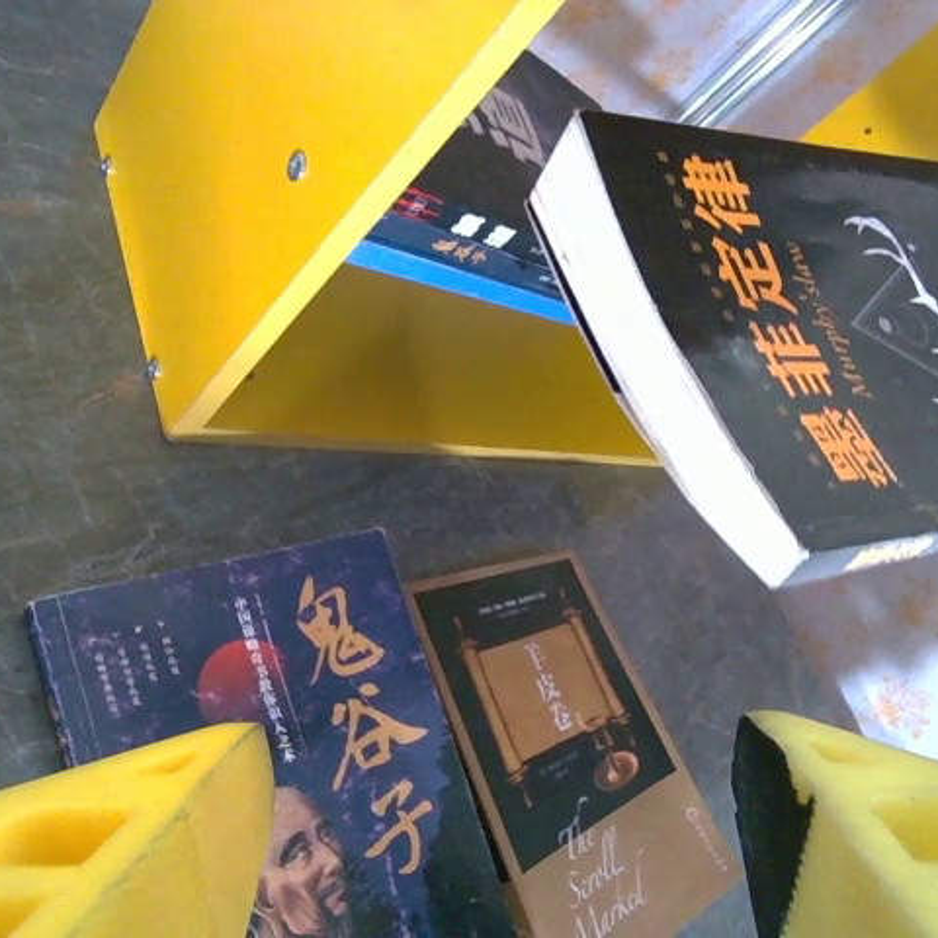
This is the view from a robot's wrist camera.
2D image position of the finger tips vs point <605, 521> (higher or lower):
Lower.
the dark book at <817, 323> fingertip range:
19.2 centimeters.
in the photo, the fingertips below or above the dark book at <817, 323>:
Below.
